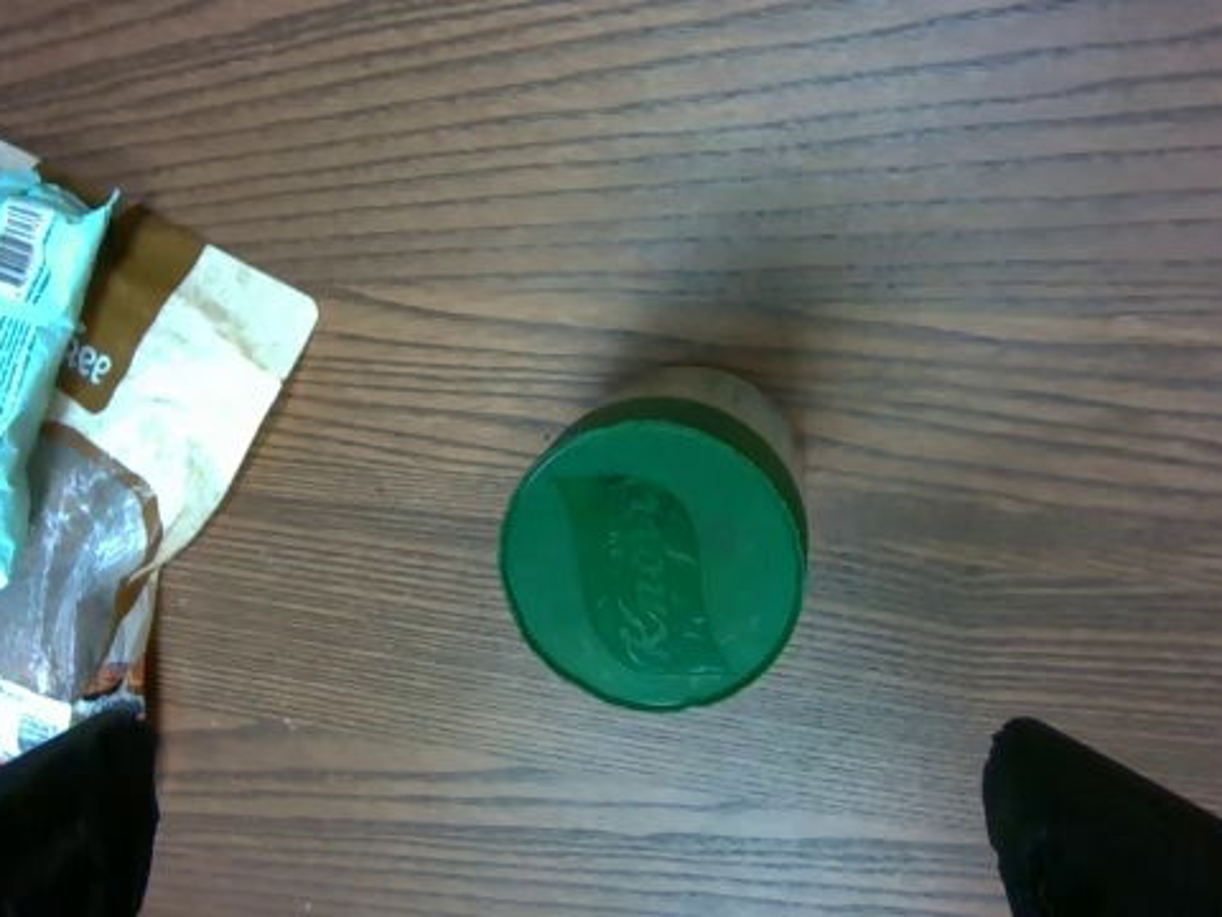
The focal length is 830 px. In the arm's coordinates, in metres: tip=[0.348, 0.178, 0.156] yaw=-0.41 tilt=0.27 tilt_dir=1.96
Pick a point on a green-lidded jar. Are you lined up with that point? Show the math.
Green-lidded jar: pixel (658, 518)
Going straight down, the gripper lands at: (667, 537)
Offset right in the picture: about -0.003 m
Offset up in the picture: about 0.004 m
Picture right, in the arm's axes = (cos(yaw), sin(yaw)) = (cos(-0.41), sin(-0.41)) = (0.917, -0.399)
Picture up, in the arm's axes = (-sin(yaw), cos(yaw)) = (0.399, 0.917)
Move = offset right * picture right + offset up * picture up = -0.003 * (0.917, -0.399) + 0.004 * (0.399, 0.917) = (-0.001, 0.005) m
New position = tip + move = (0.348, 0.178) + (-0.001, 0.005) = (0.347, 0.183) m
Distance to move = sqrt((-0.001)^2 + 0.005^2) = 0.005 m
Lined up (within 0.02 m)? 0.005 < 0.02, so yes
